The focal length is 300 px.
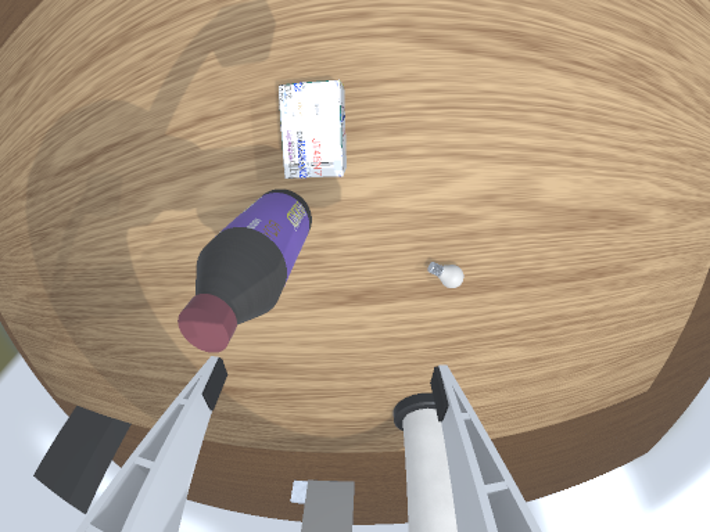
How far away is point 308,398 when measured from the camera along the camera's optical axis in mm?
421

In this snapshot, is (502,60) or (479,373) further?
(479,373)

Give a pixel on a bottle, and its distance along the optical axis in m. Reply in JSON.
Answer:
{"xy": [244, 269], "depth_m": 0.164}

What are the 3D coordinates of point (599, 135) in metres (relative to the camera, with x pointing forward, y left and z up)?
(0.228, -0.260, 0.139)

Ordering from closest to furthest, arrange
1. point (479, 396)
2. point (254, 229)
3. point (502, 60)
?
point (254, 229) < point (502, 60) < point (479, 396)

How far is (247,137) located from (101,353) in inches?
20.04

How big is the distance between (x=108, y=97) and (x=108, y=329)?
364mm

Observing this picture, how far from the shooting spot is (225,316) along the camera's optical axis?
0.141 m

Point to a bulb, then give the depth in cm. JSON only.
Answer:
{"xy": [447, 275], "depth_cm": 29.1}

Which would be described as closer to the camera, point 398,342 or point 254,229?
point 254,229

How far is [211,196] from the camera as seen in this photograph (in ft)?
0.923

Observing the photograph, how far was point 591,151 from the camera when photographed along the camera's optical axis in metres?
0.238

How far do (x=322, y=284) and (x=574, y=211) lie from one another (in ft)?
0.964

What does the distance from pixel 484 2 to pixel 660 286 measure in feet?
1.566

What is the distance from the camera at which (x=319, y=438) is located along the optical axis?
0.479m

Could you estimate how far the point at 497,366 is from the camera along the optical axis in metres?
0.380

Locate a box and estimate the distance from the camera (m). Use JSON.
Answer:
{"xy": [312, 129], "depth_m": 0.209}

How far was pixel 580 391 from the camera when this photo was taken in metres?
0.419

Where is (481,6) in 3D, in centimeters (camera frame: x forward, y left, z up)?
(18.5, -11.3, 23.3)

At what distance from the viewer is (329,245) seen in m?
0.304
